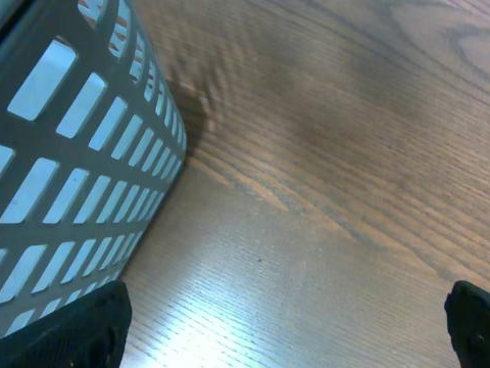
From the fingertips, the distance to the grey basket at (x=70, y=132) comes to 10 cm.
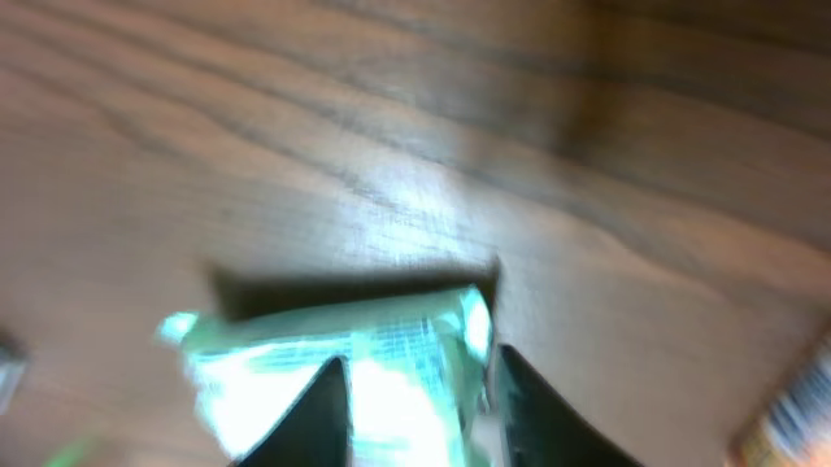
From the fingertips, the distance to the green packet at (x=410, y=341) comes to 4 cm.
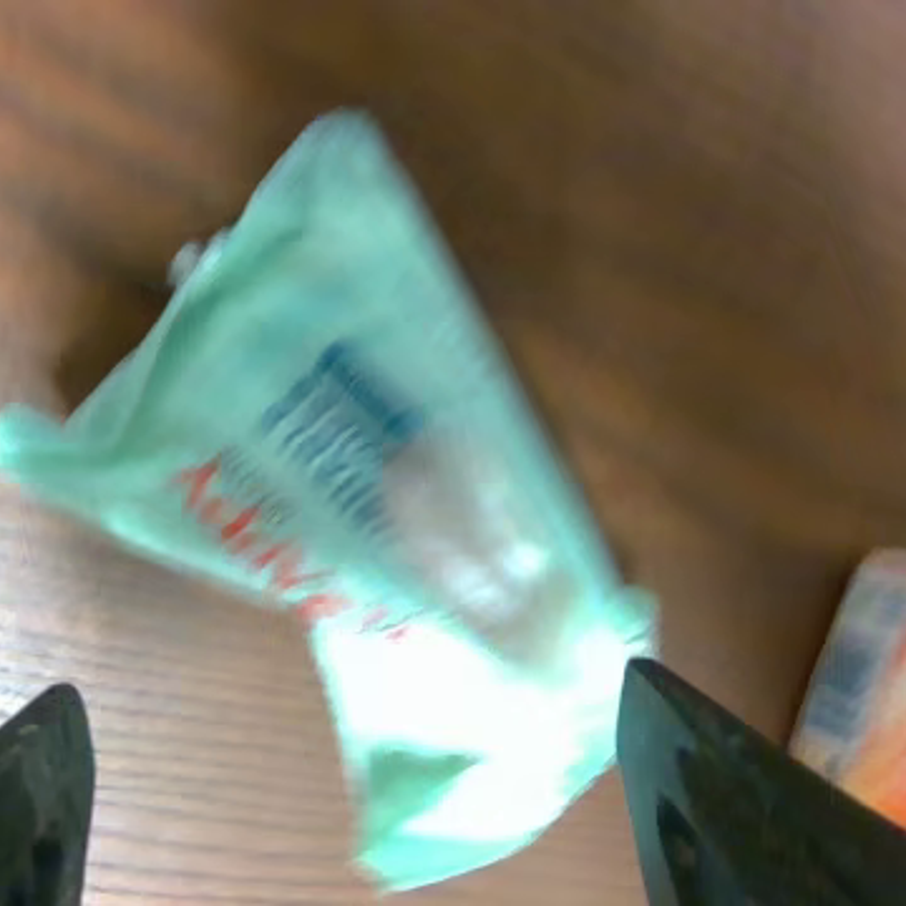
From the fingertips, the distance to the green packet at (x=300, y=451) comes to 4 cm.
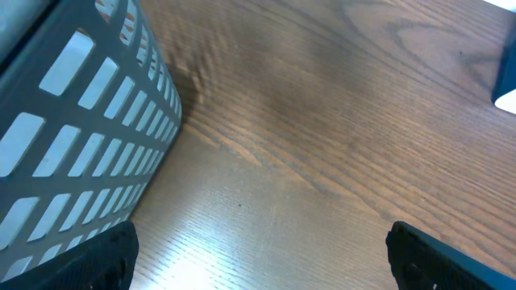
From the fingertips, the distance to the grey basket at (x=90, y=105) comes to 10 cm.
